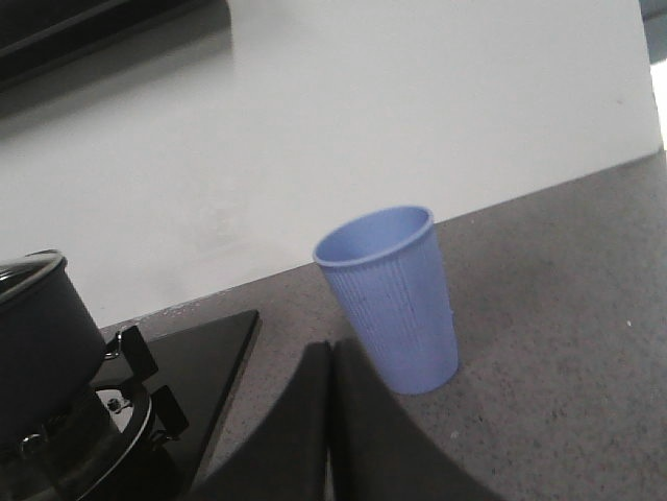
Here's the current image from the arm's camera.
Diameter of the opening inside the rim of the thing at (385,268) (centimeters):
7.6
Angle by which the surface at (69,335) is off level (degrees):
89
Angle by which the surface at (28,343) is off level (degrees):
90
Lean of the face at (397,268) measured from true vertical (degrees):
5
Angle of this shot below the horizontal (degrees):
21
